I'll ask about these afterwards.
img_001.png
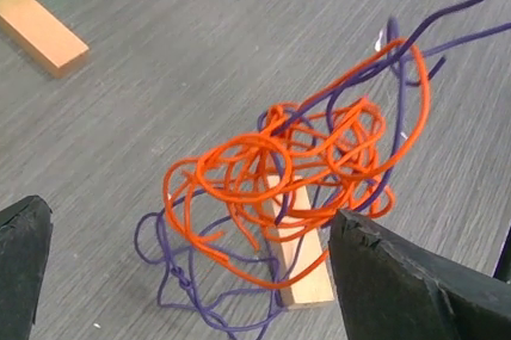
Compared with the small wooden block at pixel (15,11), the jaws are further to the right in the image.
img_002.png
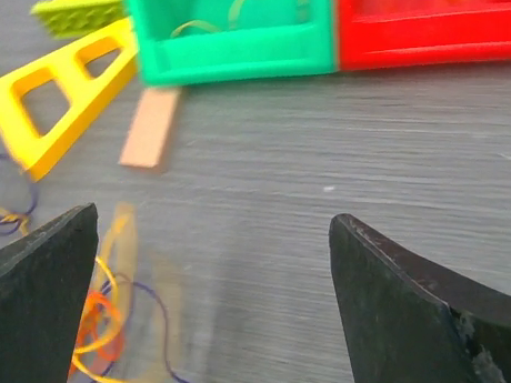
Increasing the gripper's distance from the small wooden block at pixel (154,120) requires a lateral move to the right.
